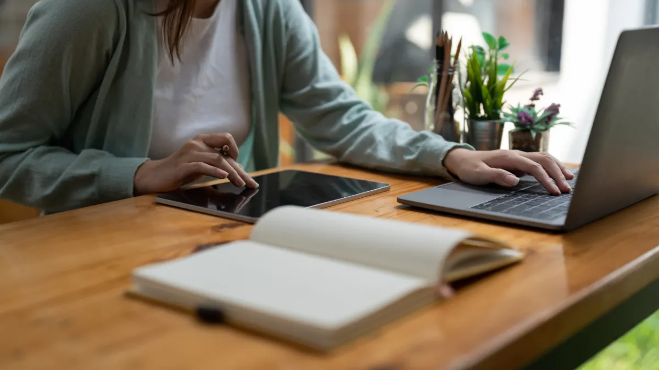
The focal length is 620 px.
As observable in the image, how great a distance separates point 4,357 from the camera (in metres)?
0.43

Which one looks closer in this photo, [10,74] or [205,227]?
[205,227]

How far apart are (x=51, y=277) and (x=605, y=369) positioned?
76cm

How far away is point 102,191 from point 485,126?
704 millimetres

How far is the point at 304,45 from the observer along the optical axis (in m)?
1.39

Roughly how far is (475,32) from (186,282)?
197 cm

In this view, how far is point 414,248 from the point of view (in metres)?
0.53

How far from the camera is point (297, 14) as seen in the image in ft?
4.61

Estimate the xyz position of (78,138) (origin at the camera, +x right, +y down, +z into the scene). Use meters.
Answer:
(-0.47, -0.09, 1.16)

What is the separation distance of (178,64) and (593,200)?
838mm

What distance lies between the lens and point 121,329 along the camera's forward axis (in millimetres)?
472

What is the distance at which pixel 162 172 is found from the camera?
38.3 inches

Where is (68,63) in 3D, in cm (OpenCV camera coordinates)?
(-43, -20, 103)

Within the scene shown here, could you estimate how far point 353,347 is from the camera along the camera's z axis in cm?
43

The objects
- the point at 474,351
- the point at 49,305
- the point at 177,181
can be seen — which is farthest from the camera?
the point at 177,181

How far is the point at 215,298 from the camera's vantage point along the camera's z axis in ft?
1.57

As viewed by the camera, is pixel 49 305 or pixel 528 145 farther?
pixel 528 145

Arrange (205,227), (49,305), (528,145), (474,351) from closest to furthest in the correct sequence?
(474,351) < (49,305) < (205,227) < (528,145)

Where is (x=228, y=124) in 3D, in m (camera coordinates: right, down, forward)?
(-0.22, -0.13, 1.34)

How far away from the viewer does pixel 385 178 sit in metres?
1.13

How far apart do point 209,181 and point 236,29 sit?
1.14ft

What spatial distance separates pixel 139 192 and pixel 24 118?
0.24 m

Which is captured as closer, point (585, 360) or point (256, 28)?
point (585, 360)
